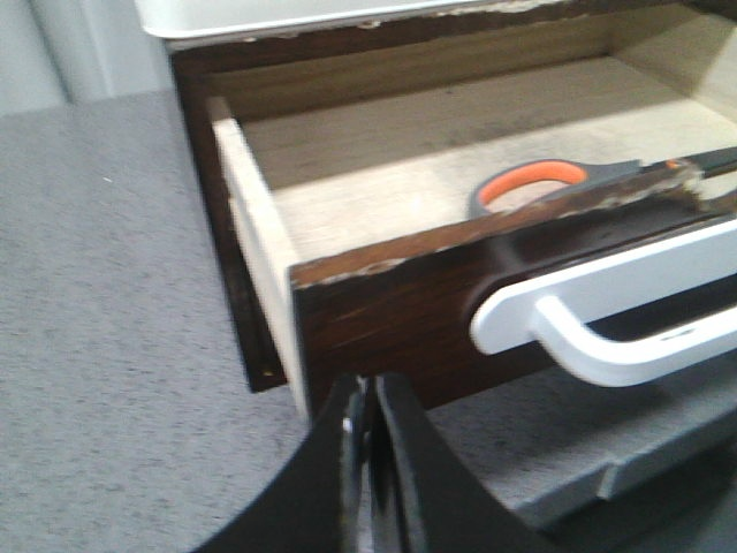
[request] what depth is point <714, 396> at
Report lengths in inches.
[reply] about 13.5 in
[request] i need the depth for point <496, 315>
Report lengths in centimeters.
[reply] about 17.7 cm
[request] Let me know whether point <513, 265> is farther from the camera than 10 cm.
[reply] yes
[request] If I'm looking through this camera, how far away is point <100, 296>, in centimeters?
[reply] about 42.0 cm
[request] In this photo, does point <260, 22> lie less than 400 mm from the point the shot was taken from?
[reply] yes
